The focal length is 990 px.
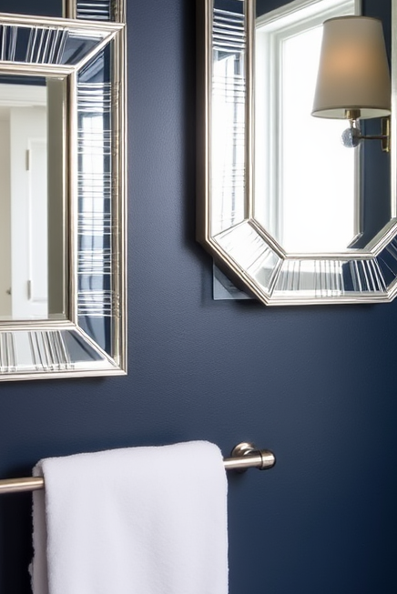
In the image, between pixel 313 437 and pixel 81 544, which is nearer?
pixel 81 544

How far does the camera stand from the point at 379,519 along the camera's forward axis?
1868mm

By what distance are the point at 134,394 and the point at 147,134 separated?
17.3 inches

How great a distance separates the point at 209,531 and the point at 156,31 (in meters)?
0.84

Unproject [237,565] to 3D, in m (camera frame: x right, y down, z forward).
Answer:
(0.07, 0.48, 1.74)

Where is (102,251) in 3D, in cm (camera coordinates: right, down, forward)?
(-16, -7, 161)

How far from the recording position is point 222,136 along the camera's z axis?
1.68 metres

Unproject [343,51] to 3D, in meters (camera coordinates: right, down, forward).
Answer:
(0.26, -0.43, 1.76)

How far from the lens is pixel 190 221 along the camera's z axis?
1.70 meters

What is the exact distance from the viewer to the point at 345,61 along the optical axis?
1.76m

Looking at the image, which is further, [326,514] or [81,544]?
[326,514]

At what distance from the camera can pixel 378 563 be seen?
1.87 metres

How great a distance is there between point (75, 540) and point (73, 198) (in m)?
0.54

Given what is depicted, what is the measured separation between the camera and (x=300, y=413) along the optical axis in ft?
5.91

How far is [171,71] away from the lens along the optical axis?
1682 mm

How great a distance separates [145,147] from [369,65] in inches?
17.4

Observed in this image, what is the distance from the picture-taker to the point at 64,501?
1499 mm

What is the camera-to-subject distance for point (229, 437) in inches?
68.5

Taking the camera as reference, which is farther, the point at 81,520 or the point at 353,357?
the point at 353,357

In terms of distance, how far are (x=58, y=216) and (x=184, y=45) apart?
0.38m

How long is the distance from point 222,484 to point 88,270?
1.36 ft
